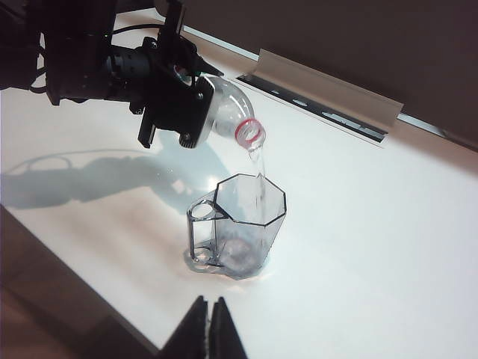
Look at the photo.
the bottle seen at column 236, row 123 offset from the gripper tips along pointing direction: 27.5 centimeters
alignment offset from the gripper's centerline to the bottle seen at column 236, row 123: 0.4 centimeters to the left and 5.6 centimeters down
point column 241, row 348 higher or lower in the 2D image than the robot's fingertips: lower
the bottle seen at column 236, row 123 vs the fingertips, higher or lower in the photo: higher
